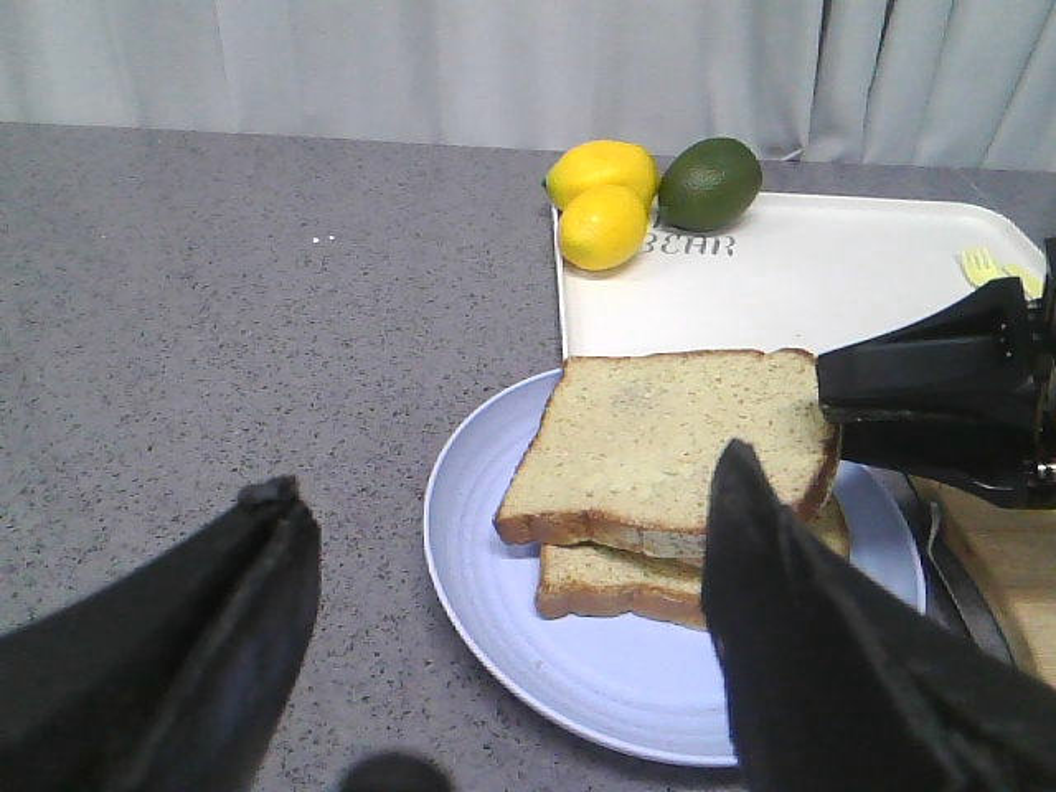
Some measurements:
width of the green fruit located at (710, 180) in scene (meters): 0.076
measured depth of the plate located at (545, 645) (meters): 0.348
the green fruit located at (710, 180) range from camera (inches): 23.8
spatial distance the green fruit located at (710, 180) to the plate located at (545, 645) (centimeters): 38.5
